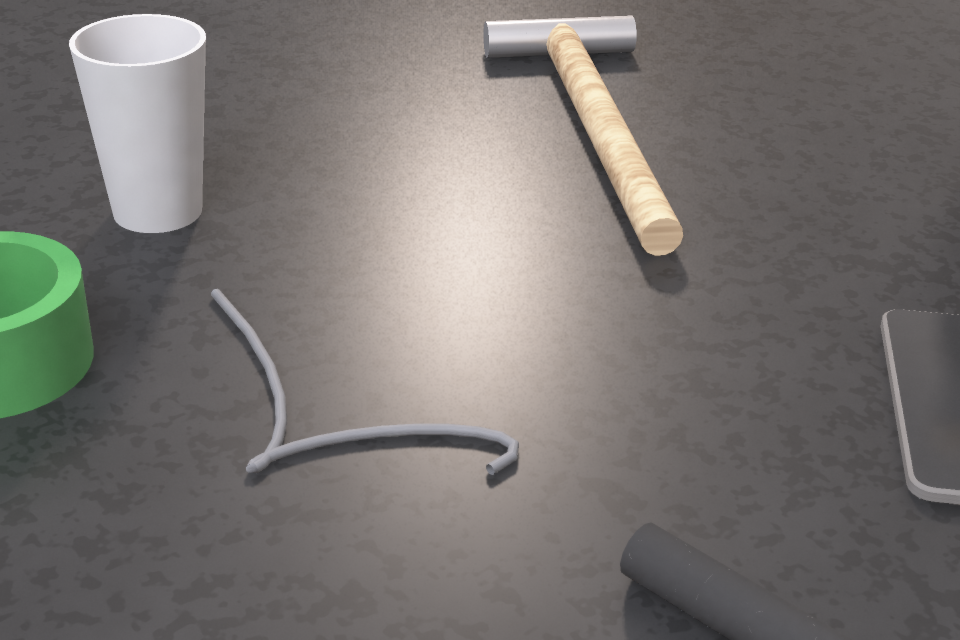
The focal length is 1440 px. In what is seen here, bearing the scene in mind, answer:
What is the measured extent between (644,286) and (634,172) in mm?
92

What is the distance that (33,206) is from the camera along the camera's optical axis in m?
0.86

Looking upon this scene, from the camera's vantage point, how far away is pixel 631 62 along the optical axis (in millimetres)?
1063

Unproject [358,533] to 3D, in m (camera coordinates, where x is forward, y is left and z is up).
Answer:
(0.628, 0.053, -0.093)

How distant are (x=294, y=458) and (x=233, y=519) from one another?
0.159ft

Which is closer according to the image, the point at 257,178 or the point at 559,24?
the point at 257,178

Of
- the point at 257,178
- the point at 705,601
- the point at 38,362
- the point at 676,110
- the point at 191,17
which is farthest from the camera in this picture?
the point at 191,17

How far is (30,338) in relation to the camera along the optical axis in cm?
67.9

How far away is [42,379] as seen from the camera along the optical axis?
0.69 meters

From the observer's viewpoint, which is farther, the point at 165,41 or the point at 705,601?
the point at 165,41

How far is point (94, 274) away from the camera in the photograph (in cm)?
80.1

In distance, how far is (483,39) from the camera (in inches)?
42.22

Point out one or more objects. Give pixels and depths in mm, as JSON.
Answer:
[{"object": "cup", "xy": [146, 115], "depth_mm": 791}]

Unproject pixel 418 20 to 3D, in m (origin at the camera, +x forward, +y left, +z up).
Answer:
(1.123, 0.048, 0.233)

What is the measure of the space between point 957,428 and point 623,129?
315mm

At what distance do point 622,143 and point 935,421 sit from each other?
0.946 ft

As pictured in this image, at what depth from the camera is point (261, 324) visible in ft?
2.50

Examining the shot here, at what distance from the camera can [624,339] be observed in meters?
0.76
